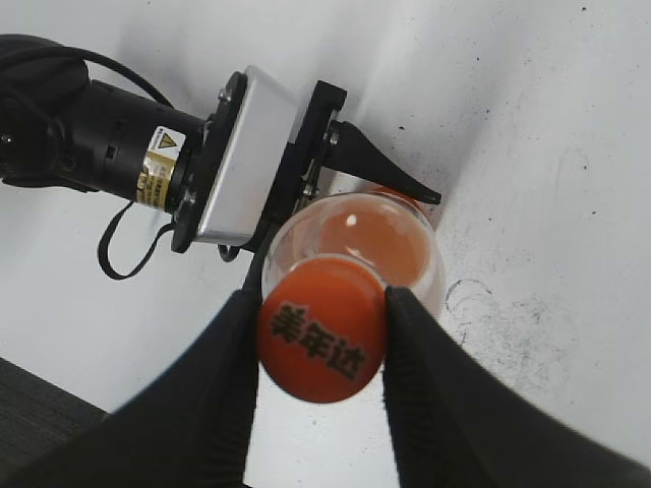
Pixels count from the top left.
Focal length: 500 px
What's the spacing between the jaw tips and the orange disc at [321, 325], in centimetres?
1.4 cm

